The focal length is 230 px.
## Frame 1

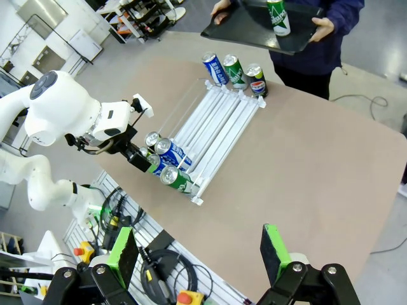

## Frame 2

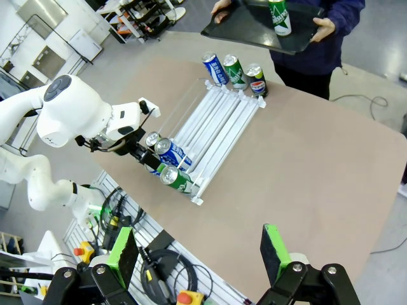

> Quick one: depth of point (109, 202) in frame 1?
101.3 cm
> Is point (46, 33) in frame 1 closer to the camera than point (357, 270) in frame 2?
No
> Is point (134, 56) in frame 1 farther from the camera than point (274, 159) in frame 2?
Yes
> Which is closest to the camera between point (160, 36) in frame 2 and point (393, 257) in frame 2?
Point (393, 257) in frame 2
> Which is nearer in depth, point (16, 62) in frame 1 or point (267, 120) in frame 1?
Point (267, 120) in frame 1
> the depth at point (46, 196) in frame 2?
72.3 cm
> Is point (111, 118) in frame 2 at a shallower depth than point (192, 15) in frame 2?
Yes
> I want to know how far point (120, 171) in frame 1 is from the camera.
86.3 cm
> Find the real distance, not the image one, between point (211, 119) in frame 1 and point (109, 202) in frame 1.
62.8 cm
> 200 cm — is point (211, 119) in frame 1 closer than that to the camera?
Yes
